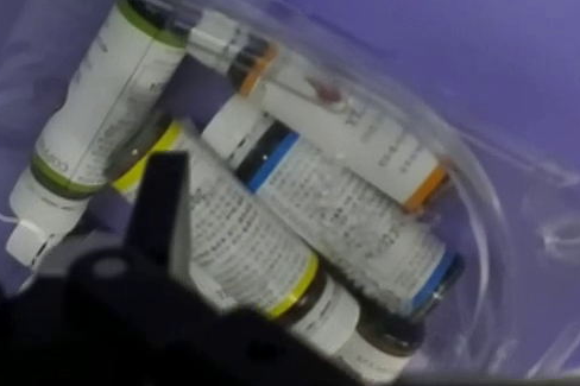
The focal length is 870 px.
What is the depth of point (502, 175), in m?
0.182
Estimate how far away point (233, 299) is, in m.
0.238
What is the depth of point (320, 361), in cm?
9.1
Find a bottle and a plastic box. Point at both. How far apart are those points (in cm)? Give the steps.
Bottle: pixel (347, 219), depth: about 23.7 cm
Plastic box: pixel (553, 242), depth: about 18.2 cm
Offset in the image plane: about 3.8 cm
Depth offset = 23.7 - 18.2 = 5.5 cm
Distance = sqrt(offset in the image plane^2 + depth offset^2) = sqrt(3.8^2 + 5.5^2) = 6.7 cm
